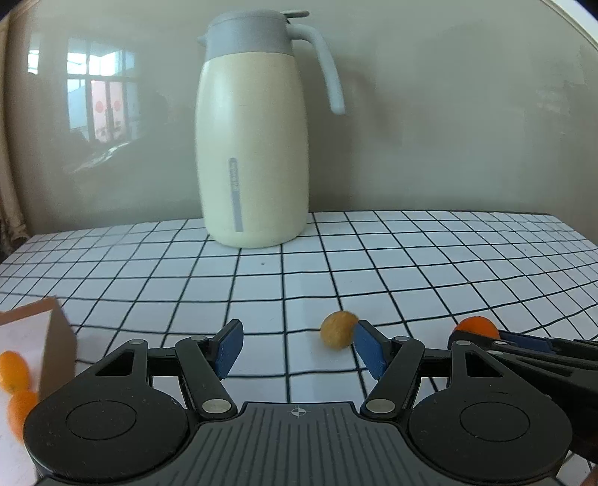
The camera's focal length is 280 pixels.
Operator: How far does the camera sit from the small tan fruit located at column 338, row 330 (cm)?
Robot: 17.5 cm, roughly.
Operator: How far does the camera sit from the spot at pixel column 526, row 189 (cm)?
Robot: 43.1 cm, roughly.
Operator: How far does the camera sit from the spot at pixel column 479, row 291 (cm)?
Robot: 23.3 cm, roughly.
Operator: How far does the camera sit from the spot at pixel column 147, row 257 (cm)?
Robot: 29.8 cm, roughly.
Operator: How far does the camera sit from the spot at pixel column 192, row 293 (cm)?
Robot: 24.1 cm, roughly.
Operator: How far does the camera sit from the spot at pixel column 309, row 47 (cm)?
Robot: 31.7 cm, roughly.
